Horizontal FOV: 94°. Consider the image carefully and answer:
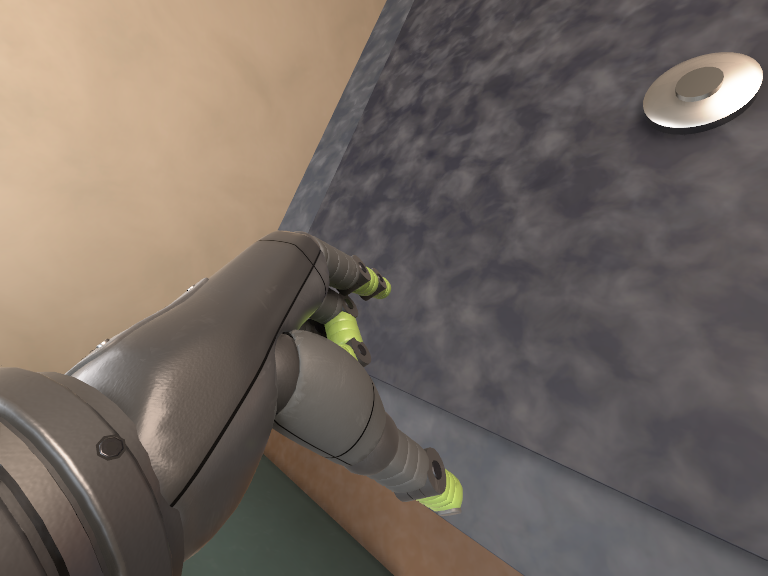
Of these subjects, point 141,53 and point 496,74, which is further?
point 141,53

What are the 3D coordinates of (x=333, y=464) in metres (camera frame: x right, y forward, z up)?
(-0.198, 1.409, -0.692)

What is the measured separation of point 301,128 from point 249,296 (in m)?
2.150

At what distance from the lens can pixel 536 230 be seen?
41.6cm

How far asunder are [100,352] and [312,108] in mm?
2242

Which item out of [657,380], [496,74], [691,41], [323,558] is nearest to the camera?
[657,380]

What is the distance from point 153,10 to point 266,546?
1.980 meters

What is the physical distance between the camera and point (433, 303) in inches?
18.16

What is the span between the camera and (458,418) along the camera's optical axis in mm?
399

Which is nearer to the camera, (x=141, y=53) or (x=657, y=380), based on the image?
(x=657, y=380)

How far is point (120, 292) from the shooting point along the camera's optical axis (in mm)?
1517

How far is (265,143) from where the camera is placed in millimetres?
1870

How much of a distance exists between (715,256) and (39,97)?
1868mm

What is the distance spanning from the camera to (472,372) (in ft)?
1.301

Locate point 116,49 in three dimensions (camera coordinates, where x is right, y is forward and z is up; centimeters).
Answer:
(-102.5, 137.8, 91.4)

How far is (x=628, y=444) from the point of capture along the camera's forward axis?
0.296 m

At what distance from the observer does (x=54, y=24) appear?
124.8 centimetres

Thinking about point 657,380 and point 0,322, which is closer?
point 657,380

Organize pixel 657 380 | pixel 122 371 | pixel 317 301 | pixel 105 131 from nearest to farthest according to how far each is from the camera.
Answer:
pixel 122 371, pixel 317 301, pixel 657 380, pixel 105 131

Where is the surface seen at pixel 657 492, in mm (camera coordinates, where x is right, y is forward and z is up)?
(210, 276, -157)

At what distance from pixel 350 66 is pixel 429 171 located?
201.0 cm

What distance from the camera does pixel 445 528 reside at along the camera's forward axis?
1.088 meters

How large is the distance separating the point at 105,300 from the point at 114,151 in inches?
23.66
